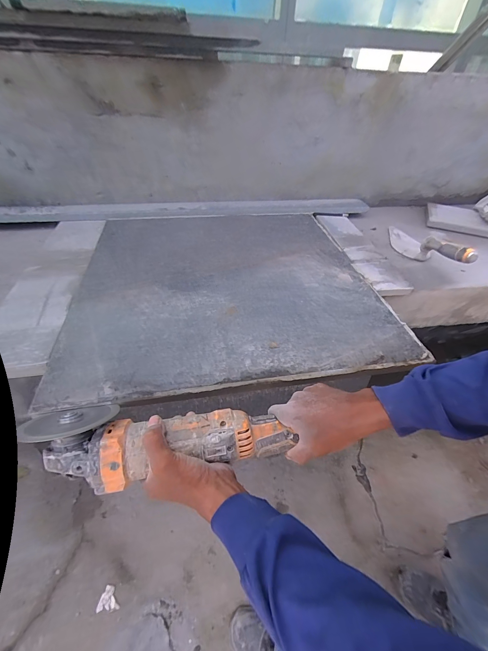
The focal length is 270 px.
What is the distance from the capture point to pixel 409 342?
0.480m

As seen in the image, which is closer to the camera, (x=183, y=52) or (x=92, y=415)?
(x=92, y=415)

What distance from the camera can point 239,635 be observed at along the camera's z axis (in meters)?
0.699

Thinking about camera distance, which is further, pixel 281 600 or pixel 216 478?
pixel 216 478

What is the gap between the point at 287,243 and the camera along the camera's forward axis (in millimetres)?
717

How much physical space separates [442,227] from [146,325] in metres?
0.939

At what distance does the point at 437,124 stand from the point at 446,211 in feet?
0.878

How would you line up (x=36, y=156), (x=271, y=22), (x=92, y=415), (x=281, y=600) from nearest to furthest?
(x=281, y=600) → (x=92, y=415) → (x=36, y=156) → (x=271, y=22)

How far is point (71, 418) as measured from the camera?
1.050ft

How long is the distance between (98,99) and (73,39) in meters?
0.102

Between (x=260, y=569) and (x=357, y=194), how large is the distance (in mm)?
1041

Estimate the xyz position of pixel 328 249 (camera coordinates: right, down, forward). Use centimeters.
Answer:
(21.8, -19.6, 70.8)

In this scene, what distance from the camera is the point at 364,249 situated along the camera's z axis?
723 mm

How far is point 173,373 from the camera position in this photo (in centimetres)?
40.7

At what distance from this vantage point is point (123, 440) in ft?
1.031

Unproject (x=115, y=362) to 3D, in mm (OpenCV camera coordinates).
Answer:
(-198, 57, 416)

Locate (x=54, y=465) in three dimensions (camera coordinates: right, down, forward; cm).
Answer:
(-21.4, 15.8, 30.4)

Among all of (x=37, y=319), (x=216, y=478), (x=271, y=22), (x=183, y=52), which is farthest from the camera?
(x=271, y=22)

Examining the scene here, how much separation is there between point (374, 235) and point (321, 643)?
2.880ft

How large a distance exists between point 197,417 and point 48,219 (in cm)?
76.8

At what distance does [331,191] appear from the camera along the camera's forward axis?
92.5 centimetres

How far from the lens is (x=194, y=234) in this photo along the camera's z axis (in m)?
0.723

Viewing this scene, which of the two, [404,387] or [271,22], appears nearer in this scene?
[404,387]
